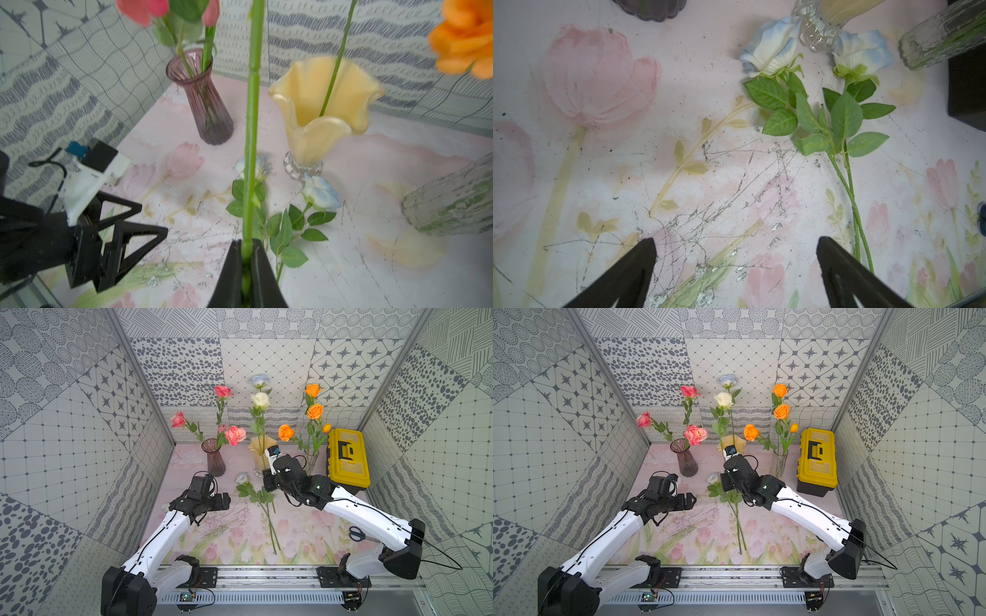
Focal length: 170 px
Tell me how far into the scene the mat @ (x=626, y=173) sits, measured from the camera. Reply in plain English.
The mat @ (x=626, y=173) sits about 192 mm away.
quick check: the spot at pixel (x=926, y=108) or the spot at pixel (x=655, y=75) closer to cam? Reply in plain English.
That's the spot at pixel (x=655, y=75).
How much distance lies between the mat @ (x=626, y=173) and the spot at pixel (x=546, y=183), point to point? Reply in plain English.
Best guess: 69 mm.
